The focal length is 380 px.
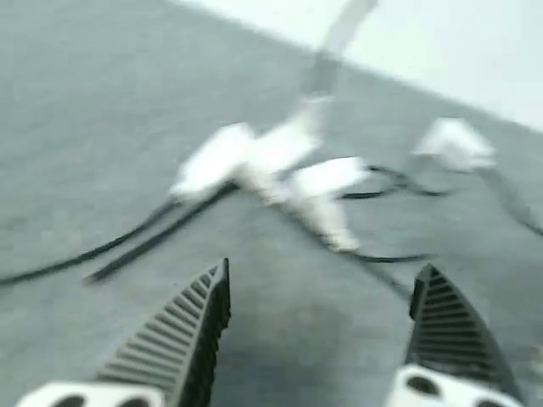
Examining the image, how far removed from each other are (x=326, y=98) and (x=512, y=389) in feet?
1.104

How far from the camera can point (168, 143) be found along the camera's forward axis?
270 millimetres

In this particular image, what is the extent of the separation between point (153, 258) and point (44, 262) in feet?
0.173

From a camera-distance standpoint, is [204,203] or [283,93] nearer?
[204,203]

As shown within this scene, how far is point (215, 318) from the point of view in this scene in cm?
10.1

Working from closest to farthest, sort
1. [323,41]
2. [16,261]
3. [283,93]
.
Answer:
[16,261] → [283,93] → [323,41]

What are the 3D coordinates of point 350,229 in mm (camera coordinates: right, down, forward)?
(59, 18, 279)

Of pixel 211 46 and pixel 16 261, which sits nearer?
pixel 16 261

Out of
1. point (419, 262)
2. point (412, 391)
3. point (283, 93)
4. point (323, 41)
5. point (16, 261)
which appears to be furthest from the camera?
point (323, 41)

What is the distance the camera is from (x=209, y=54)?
0.357 m

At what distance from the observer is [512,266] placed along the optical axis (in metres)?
0.315

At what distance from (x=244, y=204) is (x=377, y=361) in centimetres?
12.6

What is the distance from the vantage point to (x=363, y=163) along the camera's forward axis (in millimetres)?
333

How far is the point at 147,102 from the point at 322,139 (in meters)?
0.148

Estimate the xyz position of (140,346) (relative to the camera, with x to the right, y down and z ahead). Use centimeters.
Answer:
(-2.8, 3.1, 8.4)

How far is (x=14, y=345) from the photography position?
16.6cm

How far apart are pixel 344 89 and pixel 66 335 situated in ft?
1.105

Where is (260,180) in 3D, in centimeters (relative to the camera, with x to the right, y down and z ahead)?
(-0.6, -1.7, 25.2)

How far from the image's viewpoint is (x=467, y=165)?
1.204ft

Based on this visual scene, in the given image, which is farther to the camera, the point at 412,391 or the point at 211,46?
the point at 211,46

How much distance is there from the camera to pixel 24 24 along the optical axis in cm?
29.8

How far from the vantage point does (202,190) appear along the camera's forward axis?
0.759 ft

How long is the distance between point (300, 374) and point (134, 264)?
0.348ft
